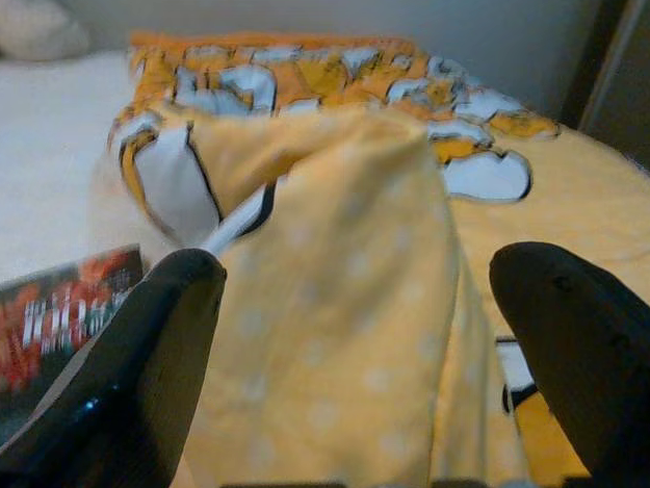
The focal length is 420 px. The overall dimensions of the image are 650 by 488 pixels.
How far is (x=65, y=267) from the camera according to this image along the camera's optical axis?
13.97 inches

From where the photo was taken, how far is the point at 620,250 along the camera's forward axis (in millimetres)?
381

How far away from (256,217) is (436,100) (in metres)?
0.631

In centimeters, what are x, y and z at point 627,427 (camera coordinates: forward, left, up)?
(6.6, -4.7, -2.8)

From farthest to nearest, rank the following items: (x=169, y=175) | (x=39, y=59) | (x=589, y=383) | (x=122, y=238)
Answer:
1. (x=39, y=59)
2. (x=122, y=238)
3. (x=169, y=175)
4. (x=589, y=383)

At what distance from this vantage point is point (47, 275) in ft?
1.146

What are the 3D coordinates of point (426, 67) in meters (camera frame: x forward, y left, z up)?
(0.896, -0.216, 0.376)

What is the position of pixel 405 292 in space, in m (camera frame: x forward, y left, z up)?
(0.203, -0.038, -0.023)

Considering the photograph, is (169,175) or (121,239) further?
(121,239)

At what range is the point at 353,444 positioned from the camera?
0.574ft

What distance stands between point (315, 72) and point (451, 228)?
66.8cm

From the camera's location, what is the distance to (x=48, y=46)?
0.979 meters

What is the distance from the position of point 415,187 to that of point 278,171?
0.075 meters

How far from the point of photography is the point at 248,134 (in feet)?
0.828

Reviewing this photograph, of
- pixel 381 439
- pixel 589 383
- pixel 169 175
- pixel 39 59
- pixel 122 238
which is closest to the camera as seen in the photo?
pixel 589 383

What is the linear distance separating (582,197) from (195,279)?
482 mm

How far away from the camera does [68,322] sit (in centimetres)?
30.5

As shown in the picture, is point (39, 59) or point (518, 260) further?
point (39, 59)

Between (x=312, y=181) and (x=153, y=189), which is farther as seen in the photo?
(x=153, y=189)

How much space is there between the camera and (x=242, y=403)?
0.576ft

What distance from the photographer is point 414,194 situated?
0.214 m
